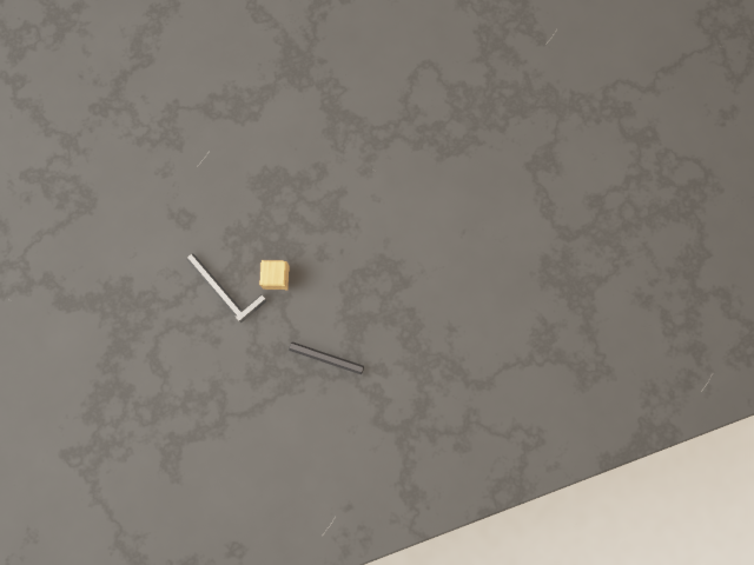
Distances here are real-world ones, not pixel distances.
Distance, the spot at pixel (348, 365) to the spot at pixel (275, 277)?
111mm
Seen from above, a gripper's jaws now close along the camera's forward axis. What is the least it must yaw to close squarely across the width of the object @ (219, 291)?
49°
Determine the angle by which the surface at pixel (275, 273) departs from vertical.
90°
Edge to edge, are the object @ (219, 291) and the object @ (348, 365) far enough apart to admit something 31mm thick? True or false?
True
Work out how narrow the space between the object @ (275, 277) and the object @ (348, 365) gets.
53mm
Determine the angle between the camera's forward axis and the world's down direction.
11°
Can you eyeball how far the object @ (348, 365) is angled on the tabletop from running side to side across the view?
19°
